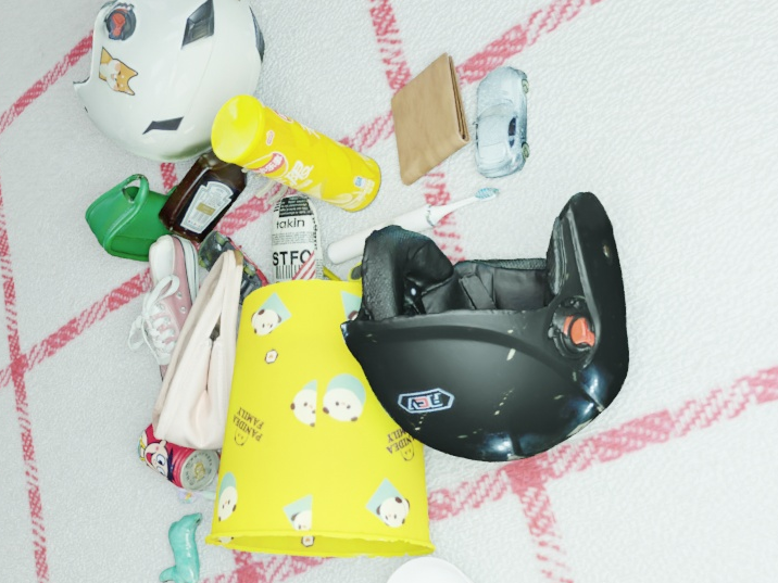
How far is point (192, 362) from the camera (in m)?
1.12
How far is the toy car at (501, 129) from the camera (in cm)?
104.2
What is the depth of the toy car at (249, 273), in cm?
126.0
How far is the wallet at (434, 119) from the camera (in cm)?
110.0
